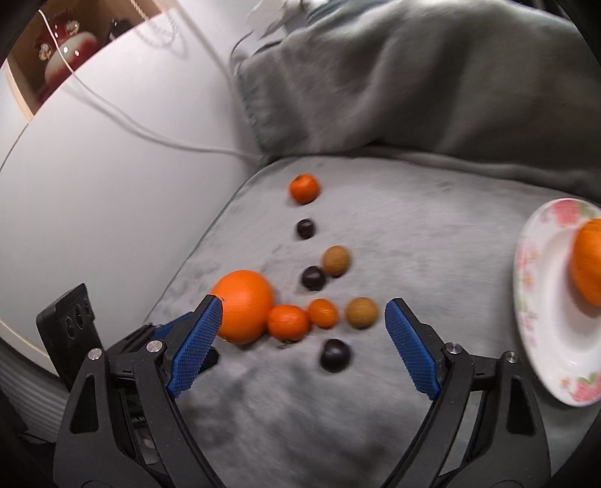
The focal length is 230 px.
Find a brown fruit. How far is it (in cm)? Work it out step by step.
Pixel: (337, 259)
Endpoints: (329, 274), (343, 246)
Size in the image = sqrt((343 - 329)^2 + (274 - 246)^2) = 31 px
Real size ≈ 3.0 cm
Depth = focal length * real size / size in the image = 230 * 3.0 / 31 = 22.3 cm
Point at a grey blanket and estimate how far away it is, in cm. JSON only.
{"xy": [357, 68], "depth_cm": 20.1}
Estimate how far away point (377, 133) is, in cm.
26.8
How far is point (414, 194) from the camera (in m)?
0.23
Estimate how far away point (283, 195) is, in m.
0.34
